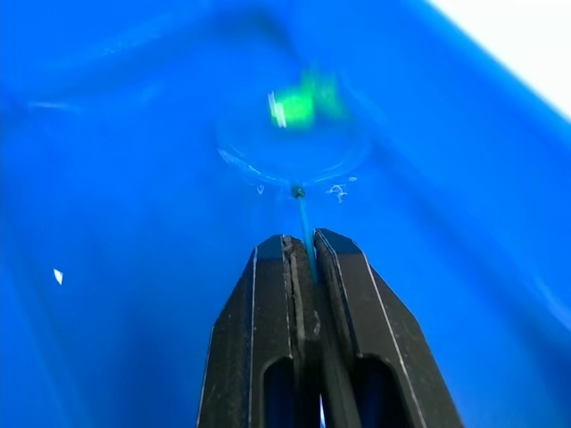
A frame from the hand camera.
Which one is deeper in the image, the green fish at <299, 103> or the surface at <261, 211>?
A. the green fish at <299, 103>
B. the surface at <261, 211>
A. the green fish at <299, 103>
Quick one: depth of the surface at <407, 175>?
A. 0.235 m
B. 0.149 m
B. 0.149 m
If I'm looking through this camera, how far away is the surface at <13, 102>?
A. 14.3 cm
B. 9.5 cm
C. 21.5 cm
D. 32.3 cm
A. 14.3 cm
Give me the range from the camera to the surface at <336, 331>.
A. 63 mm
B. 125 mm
A. 63 mm
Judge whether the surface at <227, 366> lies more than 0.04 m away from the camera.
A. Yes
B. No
A. Yes
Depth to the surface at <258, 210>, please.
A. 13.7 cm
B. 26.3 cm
A. 13.7 cm
